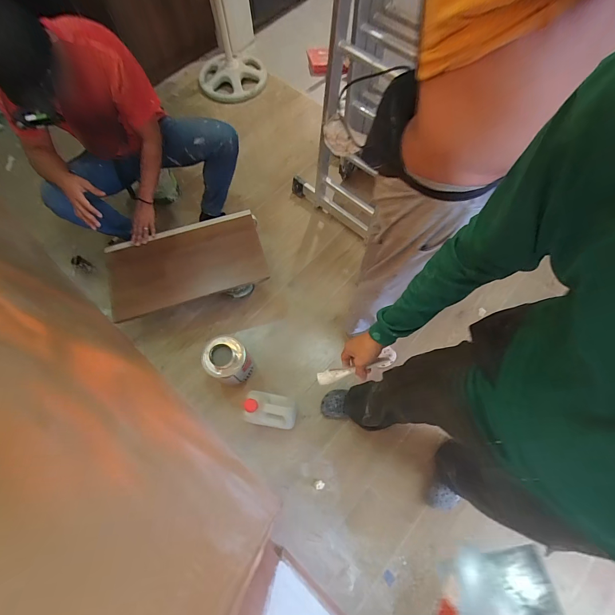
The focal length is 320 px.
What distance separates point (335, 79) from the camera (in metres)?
1.11

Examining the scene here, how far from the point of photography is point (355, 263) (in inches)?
60.29

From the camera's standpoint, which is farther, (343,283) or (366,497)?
(343,283)

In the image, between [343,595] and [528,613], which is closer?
[528,613]

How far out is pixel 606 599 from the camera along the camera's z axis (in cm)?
108.0

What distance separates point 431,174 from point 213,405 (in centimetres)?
115.1

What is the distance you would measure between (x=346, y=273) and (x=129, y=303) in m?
0.93

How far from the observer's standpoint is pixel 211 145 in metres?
1.19

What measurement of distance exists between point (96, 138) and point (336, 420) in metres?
1.33

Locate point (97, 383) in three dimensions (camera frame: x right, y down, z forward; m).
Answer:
(-0.566, 0.206, 0.871)

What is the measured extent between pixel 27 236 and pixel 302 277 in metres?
1.29

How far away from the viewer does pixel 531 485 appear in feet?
1.39

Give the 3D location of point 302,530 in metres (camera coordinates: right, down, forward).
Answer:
(-0.019, 0.776, 1.127)

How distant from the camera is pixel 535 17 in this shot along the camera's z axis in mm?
358

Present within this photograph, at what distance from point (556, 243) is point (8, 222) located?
6.491ft

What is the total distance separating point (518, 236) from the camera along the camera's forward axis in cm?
33.5

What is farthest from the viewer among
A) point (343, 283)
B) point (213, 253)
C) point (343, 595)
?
point (343, 283)

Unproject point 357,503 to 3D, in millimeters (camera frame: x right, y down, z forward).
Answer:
(179, 701, 1160)

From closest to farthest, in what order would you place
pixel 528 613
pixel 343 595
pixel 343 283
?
1. pixel 528 613
2. pixel 343 595
3. pixel 343 283

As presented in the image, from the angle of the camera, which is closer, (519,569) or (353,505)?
(519,569)

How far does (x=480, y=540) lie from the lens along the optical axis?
1.08 meters

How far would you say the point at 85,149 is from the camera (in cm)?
116.4

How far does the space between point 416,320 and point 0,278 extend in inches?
46.67
